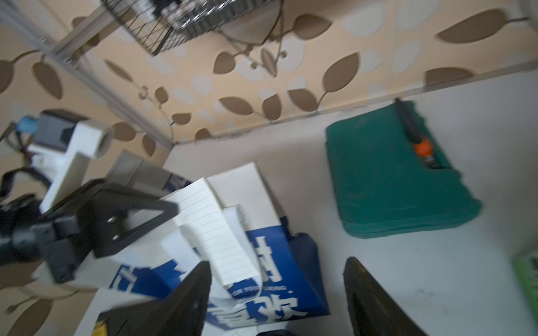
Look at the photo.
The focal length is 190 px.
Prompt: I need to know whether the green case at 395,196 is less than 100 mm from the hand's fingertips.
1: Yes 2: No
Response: 2

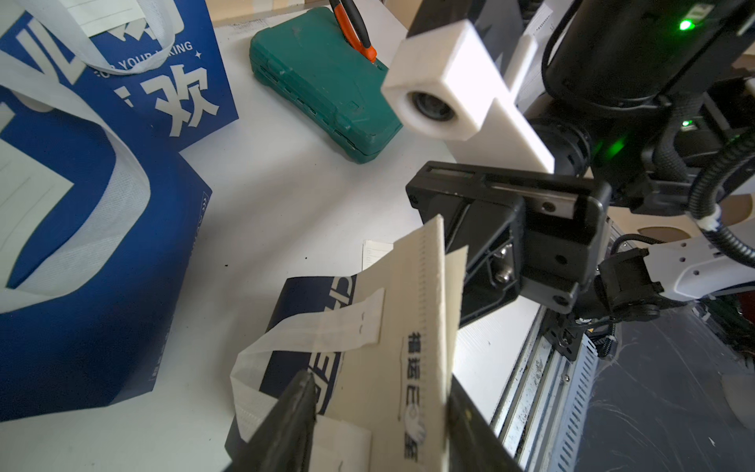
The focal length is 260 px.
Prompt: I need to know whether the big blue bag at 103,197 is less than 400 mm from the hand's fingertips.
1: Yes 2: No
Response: 1

